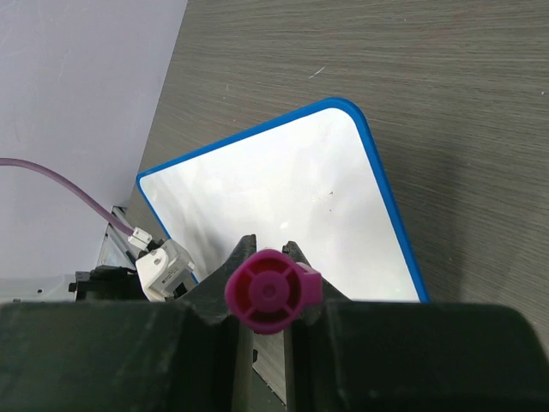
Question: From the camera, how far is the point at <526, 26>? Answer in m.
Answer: The distance between the lens and the point at <526, 26> is 0.264m.

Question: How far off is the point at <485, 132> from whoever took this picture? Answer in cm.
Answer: The distance between the lens and the point at <485, 132> is 27.5cm.

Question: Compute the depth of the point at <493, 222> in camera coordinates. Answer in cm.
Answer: The range from the camera to the point at <493, 222> is 26.3cm.

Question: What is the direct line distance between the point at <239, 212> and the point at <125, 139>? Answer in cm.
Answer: The Euclidean distance from the point at <239, 212> to the point at <125, 139> measures 56.8cm.

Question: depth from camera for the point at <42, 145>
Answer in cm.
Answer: Along the camera's viewing axis, the point at <42, 145> is 66.5cm out.

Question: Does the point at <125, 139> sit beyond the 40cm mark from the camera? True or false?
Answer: true

